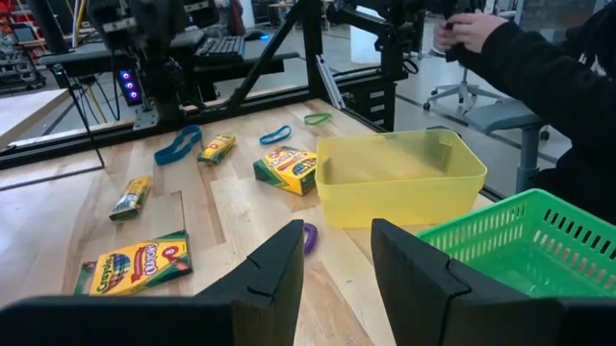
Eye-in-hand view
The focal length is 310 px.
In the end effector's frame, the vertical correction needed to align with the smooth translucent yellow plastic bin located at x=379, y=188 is 71 mm down.
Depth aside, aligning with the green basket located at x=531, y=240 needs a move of 215 mm to the right and 115 mm down.
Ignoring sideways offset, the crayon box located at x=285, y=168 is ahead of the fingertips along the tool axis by 338 mm.
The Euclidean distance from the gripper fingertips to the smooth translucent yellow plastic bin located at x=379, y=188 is 232 mm.
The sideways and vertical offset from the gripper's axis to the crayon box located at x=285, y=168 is 48 mm to the left and 91 mm down.
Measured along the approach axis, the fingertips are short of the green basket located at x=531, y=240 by 178 mm.
